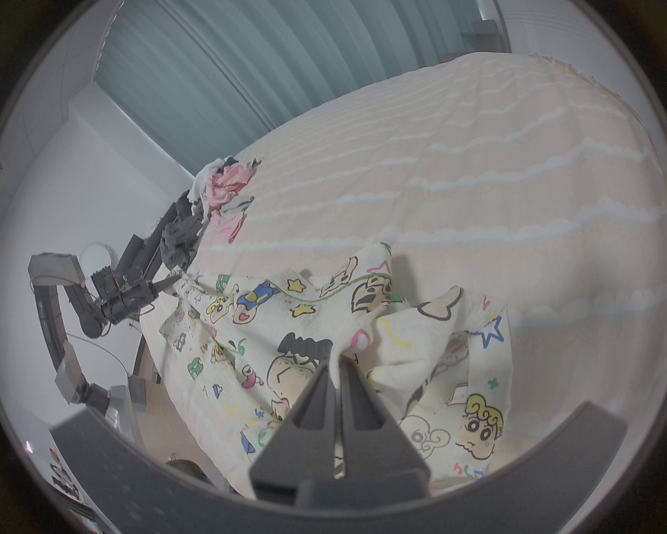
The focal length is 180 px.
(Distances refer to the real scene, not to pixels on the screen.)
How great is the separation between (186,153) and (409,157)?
8.793ft

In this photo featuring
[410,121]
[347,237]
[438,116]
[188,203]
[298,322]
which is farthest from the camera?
[188,203]

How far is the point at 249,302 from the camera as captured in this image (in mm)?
179

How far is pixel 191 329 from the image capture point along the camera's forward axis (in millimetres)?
250

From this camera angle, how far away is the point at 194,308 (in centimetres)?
27.9

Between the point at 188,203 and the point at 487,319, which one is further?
the point at 188,203

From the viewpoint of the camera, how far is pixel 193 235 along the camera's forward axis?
55.3cm

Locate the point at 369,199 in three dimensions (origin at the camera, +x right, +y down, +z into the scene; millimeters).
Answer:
(49, -93, 236)

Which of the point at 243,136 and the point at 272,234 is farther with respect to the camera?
the point at 243,136

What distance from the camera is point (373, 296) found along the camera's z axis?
11.5 centimetres

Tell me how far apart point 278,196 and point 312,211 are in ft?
0.490

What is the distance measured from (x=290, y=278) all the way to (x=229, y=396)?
0.499 ft

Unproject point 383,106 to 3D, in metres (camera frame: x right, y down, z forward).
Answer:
(0.145, -0.470, 0.406)

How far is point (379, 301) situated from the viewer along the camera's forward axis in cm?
11.4

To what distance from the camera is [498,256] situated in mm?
121

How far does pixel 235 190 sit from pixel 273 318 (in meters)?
0.621

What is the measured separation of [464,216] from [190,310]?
44.1cm

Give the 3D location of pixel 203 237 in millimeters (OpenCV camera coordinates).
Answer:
(-460, -104, 546)

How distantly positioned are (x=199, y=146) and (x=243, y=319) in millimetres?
2421

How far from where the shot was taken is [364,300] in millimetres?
116

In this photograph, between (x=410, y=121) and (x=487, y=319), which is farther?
(x=410, y=121)

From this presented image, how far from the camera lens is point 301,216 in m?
0.294

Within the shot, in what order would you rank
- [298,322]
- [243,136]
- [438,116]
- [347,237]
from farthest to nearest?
[243,136]
[438,116]
[347,237]
[298,322]
